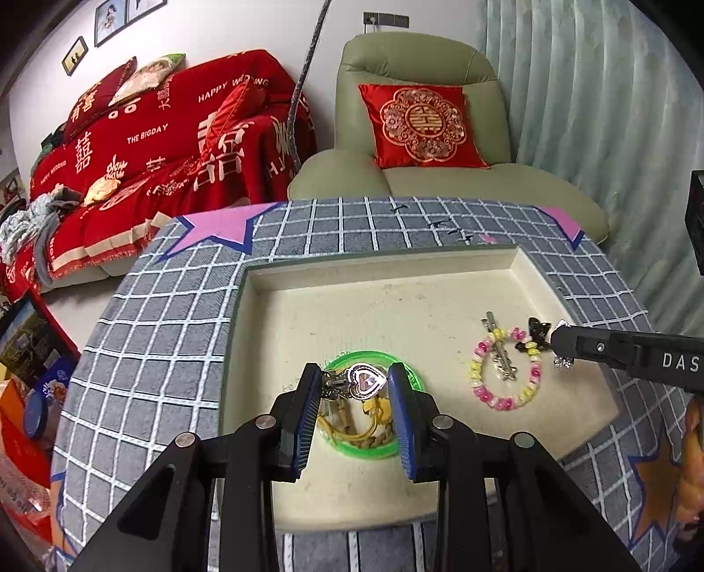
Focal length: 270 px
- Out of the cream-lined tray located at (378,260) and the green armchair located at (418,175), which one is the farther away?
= green armchair
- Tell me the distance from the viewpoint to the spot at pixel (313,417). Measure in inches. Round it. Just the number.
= 4
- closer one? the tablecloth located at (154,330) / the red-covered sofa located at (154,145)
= tablecloth
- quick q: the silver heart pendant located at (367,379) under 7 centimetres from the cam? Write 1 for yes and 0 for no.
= 0
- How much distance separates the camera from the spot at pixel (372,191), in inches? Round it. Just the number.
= 24
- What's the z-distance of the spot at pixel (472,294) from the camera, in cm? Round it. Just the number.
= 25
